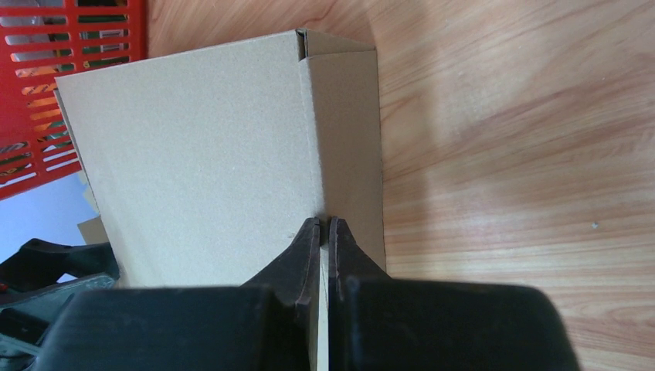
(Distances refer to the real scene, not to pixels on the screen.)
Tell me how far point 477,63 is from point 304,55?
0.230ft

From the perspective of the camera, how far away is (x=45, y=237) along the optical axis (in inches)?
27.54

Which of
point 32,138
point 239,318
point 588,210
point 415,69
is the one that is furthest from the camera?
point 32,138

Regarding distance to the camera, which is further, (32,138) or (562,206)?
(32,138)

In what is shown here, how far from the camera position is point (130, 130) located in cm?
21.4

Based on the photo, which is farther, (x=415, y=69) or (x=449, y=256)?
(x=449, y=256)

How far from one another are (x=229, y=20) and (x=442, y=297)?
0.247 m

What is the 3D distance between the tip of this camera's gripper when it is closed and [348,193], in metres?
0.023

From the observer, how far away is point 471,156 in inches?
5.81

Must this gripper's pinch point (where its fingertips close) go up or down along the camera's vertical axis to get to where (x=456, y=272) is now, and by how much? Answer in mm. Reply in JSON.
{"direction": "down", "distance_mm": 29}

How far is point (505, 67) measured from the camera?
12.7 centimetres

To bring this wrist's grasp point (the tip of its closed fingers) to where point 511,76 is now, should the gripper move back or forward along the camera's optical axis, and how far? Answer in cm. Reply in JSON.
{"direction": "back", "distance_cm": 2.3}

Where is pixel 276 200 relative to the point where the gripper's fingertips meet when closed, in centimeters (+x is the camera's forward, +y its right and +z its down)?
(0.7, -1.7, -1.0)

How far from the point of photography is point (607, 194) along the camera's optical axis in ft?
0.389

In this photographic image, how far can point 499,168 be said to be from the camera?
14.1cm

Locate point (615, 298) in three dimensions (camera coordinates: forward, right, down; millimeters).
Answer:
(128, 114, 45)

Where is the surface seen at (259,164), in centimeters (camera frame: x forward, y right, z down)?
(15.3, -3.0, -0.9)

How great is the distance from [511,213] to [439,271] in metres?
0.055

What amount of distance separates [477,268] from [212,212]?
0.146 meters

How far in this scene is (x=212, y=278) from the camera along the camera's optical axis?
0.728 ft

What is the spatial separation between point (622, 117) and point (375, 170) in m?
0.100

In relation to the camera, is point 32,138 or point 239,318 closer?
point 239,318

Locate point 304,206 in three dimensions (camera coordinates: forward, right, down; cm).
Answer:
(14.6, -0.9, 1.0)

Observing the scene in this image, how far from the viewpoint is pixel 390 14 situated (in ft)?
0.495

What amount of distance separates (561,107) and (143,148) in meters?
0.223

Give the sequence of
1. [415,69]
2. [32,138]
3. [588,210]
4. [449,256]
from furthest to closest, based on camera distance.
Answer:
1. [32,138]
2. [449,256]
3. [415,69]
4. [588,210]

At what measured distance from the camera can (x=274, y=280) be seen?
7.8 cm
